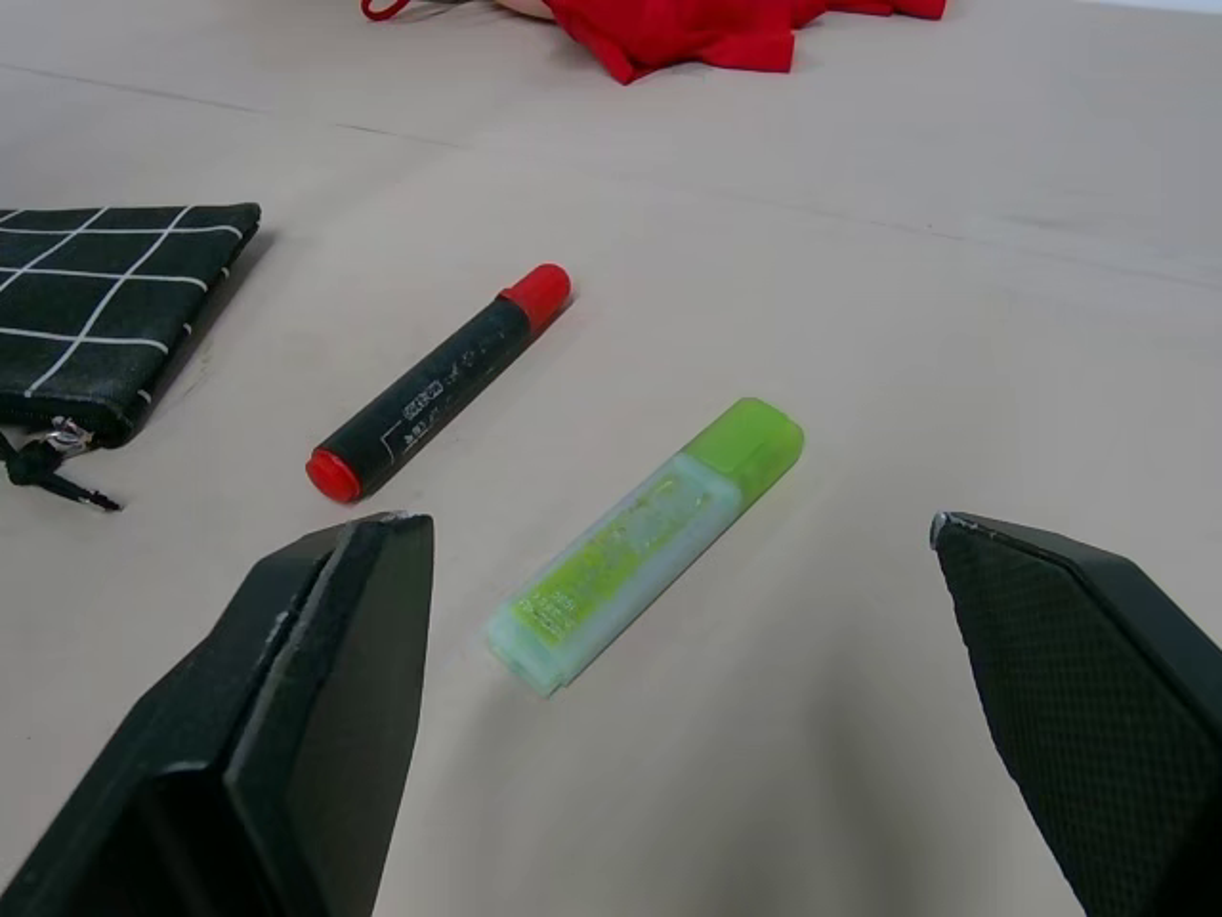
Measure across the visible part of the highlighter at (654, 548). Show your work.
Actual span ≈ 2.2 cm
Opposite edges: (615, 508), (680, 574)
Span in pixels = √((680 - 615)² + (574 - 508)²) = 93 px
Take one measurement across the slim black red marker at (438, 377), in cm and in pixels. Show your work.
Actual span ≈ 1.7 cm
Opposite edges: (423, 359), (463, 406)
Span in pixels = √((463 - 423)² + (406 - 359)²) = 62 px
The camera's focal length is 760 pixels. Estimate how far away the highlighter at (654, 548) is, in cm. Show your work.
Depth = focal length · actual span / span in pixels = 760 · 2.2 / 93 = 18.0 cm
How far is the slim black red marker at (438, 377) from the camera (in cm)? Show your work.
Depth = focal length · actual span / span in pixels = 760 · 1.7 / 62 = 20.8 cm
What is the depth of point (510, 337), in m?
0.236
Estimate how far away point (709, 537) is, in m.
0.187
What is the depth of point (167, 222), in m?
0.279
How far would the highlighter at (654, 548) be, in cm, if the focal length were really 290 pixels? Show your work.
Depth = focal length · actual span / span in pixels = 290 · 2.2 / 93 = 6.9 cm
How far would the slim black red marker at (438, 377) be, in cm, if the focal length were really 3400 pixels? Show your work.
Depth = focal length · actual span / span in pixels = 3400 · 1.7 / 62 = 93.2 cm
